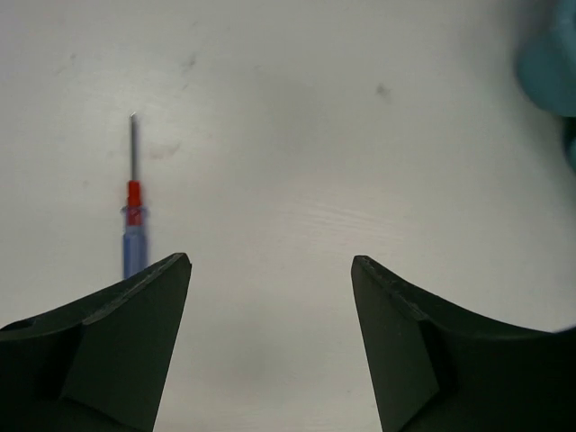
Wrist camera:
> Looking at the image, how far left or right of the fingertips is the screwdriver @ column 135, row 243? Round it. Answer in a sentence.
To be in line with the screwdriver @ column 135, row 243, the fingertips should slide 5 in to the left.
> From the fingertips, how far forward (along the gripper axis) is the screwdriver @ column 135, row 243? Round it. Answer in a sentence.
Projected onto the approach axis, the distance from the fingertips to the screwdriver @ column 135, row 243 comes to 3 in.
